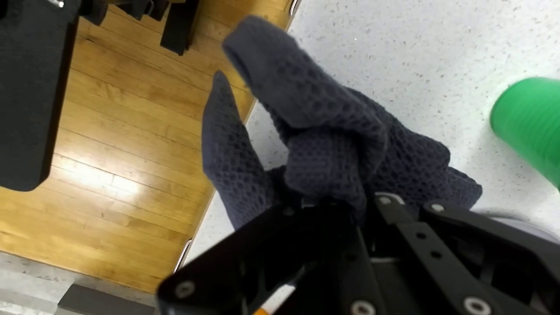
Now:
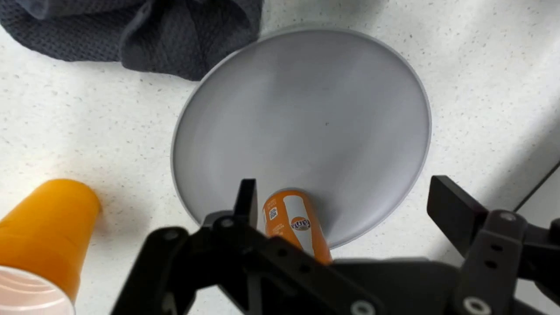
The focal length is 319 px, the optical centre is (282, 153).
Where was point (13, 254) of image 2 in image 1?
out of view
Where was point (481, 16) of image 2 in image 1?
out of view
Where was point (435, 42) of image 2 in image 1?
out of view
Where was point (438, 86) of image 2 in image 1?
out of view
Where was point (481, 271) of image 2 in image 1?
on the gripper
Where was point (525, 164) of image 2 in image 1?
out of view
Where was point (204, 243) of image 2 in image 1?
on the gripper
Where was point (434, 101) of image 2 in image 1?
out of view
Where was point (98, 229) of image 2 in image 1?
out of view
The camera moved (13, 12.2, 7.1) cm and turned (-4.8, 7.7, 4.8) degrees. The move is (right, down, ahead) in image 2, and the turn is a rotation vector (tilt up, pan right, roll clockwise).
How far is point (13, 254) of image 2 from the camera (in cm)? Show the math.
Same point in image 1: out of view, so can't triangulate
Depth by eye ≈ 20.8 cm
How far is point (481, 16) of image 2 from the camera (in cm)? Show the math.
Same point in image 1: out of view, so can't triangulate
Depth by eye ≈ 29.6 cm
